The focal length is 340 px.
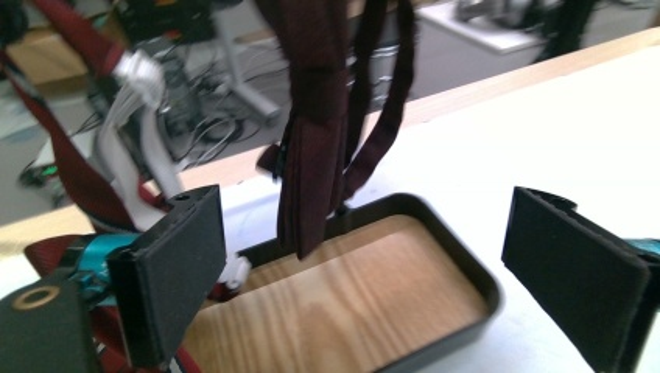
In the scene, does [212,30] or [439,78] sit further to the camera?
[212,30]

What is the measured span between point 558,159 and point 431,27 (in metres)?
2.301

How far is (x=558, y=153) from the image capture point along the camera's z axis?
303 millimetres

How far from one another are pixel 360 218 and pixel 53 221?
0.287m

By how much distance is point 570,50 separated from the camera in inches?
46.98

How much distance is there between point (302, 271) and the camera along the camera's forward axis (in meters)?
0.224

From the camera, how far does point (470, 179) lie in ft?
0.939

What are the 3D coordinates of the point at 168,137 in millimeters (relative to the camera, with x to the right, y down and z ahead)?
(-706, -214, 1473)

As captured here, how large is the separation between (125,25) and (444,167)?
8.359 ft

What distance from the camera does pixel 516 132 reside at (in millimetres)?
329

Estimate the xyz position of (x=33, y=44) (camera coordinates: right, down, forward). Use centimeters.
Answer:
(-154.5, -74.1, 174.7)

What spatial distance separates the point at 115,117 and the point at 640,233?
315 mm

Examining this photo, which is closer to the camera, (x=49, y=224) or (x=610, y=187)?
(x=610, y=187)

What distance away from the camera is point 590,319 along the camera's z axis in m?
0.069

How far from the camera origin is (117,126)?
95 mm

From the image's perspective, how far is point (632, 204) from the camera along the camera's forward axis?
25.4cm

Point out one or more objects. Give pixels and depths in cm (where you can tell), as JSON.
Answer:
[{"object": "white stand post", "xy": [229, 53], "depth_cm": 159.4}, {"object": "striped red tie", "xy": [73, 167]}, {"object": "maroon straps", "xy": [312, 140]}, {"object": "tray", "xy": [459, 272], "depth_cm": 21.2}]

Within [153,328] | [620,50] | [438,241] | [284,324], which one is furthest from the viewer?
[620,50]
